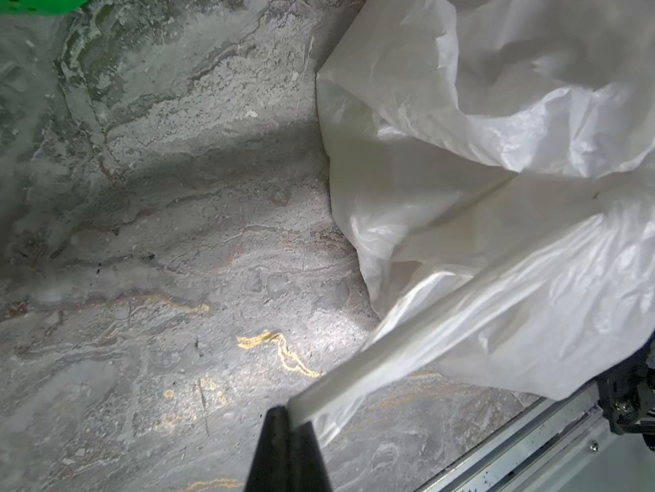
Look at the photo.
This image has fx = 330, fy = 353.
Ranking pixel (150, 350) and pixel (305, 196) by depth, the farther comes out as pixel (305, 196).
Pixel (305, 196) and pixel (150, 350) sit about 13.6 centimeters from each other.
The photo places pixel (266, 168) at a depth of 21.5 centimeters.
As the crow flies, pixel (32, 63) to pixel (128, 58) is 4.8 centimeters.
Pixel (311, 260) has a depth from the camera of 23.2 centimeters.
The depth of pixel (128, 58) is 17.6 centimeters.
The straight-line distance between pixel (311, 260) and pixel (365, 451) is 14.9 centimeters.
